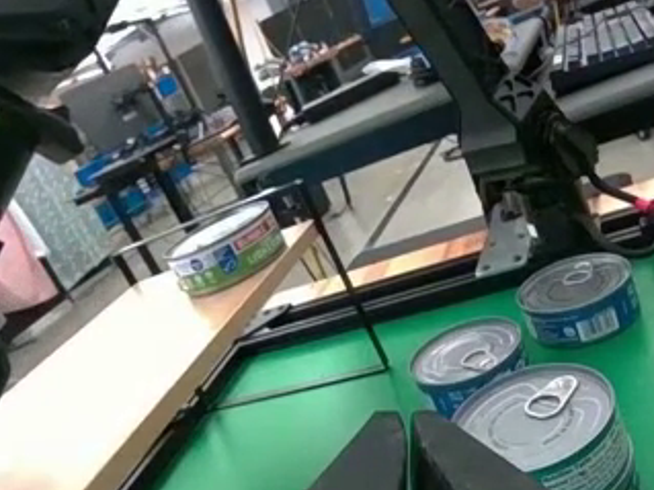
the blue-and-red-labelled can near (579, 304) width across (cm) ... 7.9
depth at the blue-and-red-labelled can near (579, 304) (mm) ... 473
